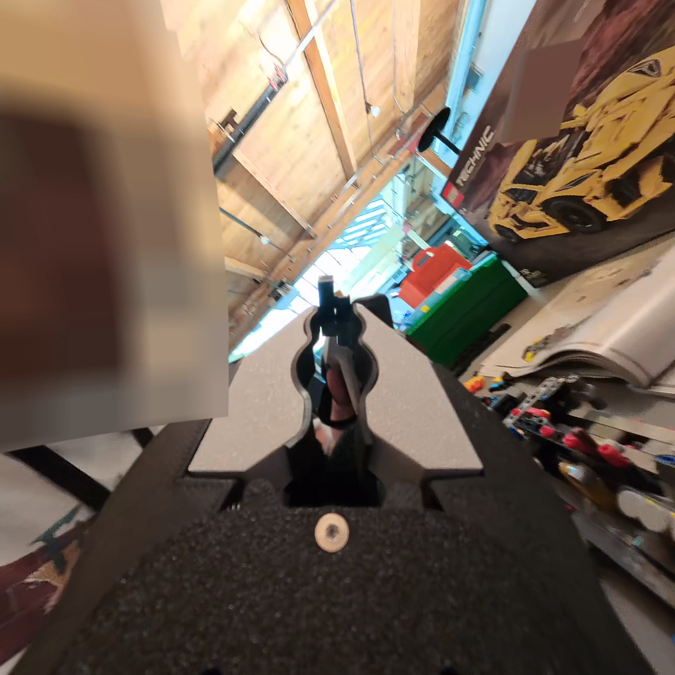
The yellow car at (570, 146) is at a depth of 32.6 centimeters.
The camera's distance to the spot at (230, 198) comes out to 368.6 centimeters.
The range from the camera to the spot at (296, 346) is 10.3 centimeters.
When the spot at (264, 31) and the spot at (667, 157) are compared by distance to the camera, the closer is the spot at (667, 157).
